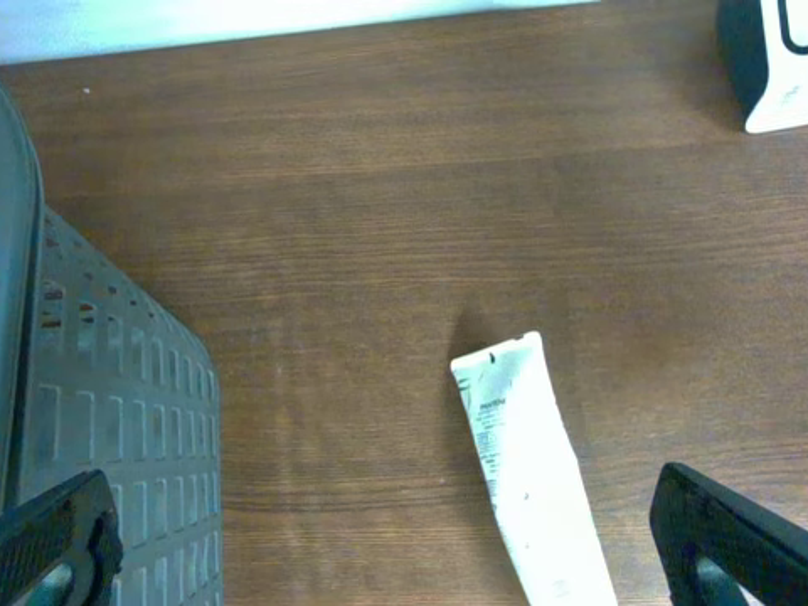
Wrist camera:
the grey slotted basket located at (x=0, y=339) target offset from the fingertips	10.1 cm left, then 0.1 cm up, then 5.3 cm forward
end effector lateral offset to the tube located at (x=529, y=480)	9.2 cm right
end effector approach distance the tube located at (x=529, y=480)	19.7 cm
